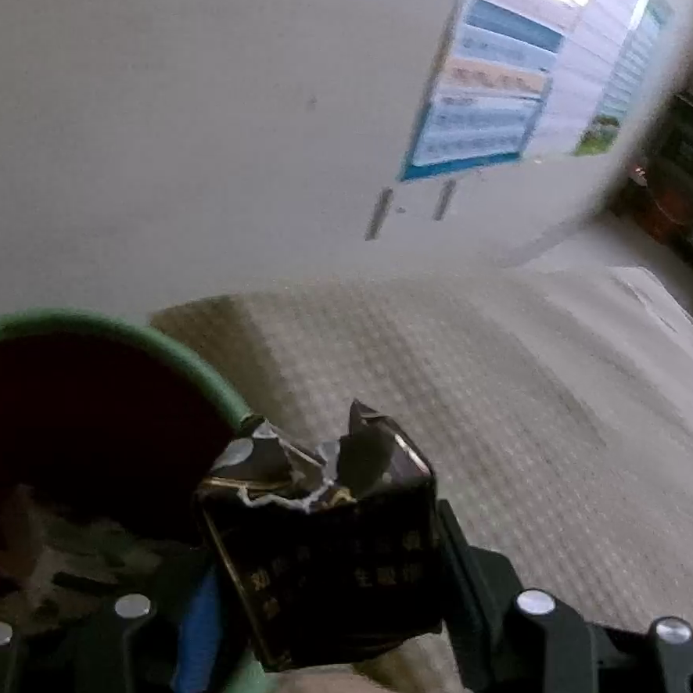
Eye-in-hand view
How wide is the black packet from the gripper's point of view?
Answer:
4.4 centimeters
